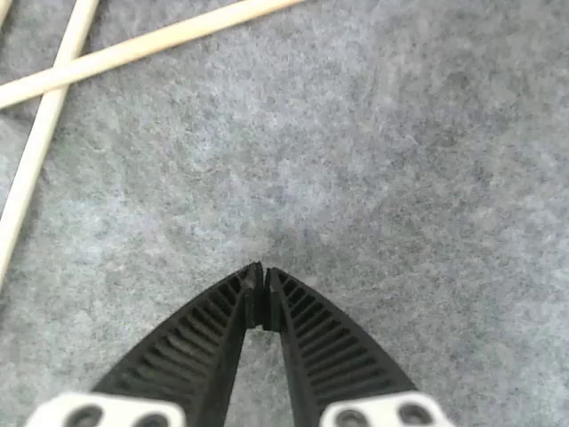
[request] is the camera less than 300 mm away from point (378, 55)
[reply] Yes.
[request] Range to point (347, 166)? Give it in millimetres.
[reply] 131 mm.
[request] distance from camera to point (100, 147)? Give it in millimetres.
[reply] 130 mm.
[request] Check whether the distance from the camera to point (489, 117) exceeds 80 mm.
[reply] Yes.
